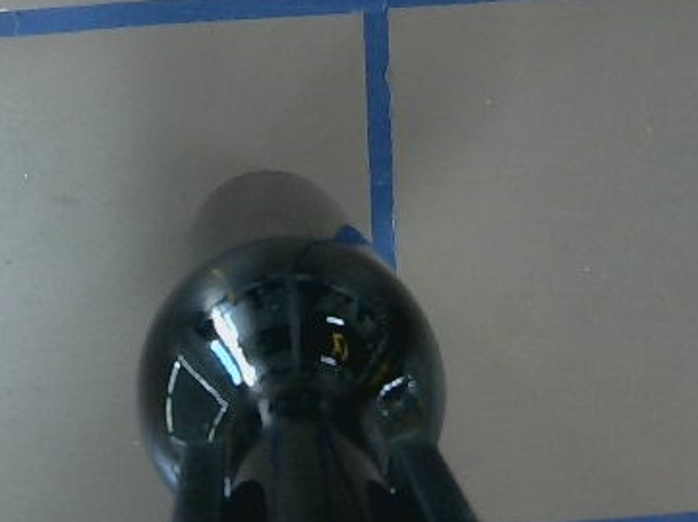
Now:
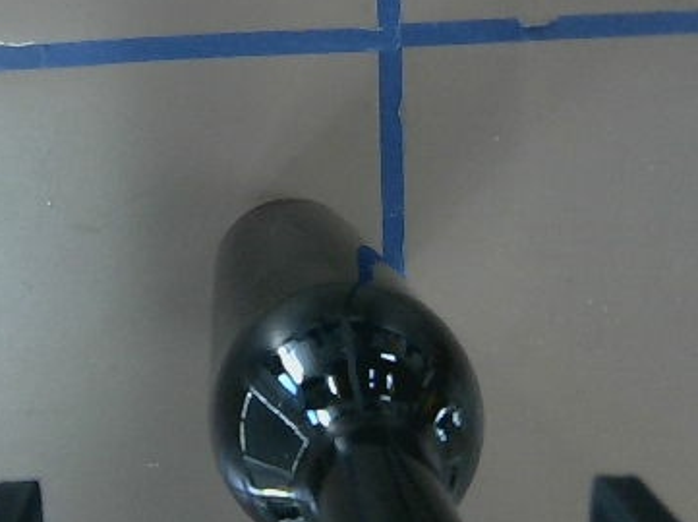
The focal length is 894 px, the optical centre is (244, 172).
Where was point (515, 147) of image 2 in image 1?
[506, 111]
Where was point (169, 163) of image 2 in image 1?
[148, 132]
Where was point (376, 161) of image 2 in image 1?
[362, 127]
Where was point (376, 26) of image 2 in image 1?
out of view
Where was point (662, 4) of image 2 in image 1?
out of view
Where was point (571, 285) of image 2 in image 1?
[566, 253]
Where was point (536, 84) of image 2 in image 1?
[528, 45]
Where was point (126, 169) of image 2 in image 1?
[105, 139]
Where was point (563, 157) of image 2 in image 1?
[557, 121]
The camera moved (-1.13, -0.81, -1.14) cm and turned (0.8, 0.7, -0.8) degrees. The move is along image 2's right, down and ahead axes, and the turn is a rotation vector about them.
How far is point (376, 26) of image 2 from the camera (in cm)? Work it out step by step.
Match in image 1: out of view, so can't triangulate
Depth ≈ 37.1 cm
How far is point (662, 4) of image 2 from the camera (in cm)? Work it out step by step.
Match in image 1: out of view, so can't triangulate
Depth ≈ 37.4 cm
